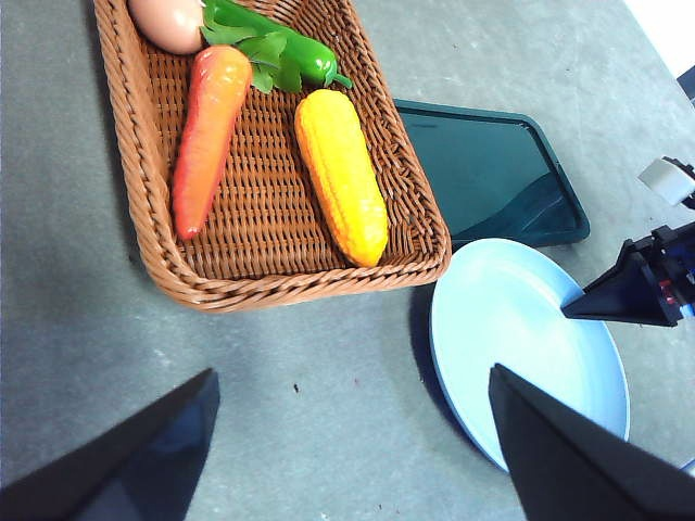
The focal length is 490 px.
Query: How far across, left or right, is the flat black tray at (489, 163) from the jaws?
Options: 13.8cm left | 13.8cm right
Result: 13.8cm right
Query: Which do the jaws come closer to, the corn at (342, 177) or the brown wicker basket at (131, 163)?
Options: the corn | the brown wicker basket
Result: the brown wicker basket
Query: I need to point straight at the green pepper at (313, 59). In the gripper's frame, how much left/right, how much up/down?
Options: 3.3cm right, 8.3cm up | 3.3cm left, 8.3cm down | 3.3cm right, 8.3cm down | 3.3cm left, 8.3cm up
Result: 3.3cm left, 8.3cm up
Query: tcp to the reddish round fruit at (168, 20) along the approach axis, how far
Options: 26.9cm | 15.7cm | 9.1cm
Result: 26.9cm
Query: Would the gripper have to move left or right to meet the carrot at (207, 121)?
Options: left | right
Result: left
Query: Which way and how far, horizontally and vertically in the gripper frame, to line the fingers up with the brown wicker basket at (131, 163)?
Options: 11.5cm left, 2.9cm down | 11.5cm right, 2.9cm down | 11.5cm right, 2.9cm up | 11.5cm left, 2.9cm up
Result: 11.5cm left, 2.9cm up
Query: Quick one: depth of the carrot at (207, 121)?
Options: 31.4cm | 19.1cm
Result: 31.4cm
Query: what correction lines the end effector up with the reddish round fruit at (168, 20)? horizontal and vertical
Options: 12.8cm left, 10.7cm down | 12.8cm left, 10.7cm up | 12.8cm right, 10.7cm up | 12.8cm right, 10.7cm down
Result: 12.8cm left, 10.7cm up
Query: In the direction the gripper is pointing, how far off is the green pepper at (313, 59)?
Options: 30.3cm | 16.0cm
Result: 30.3cm
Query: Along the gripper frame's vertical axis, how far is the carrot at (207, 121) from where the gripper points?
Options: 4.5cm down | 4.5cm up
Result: 4.5cm up
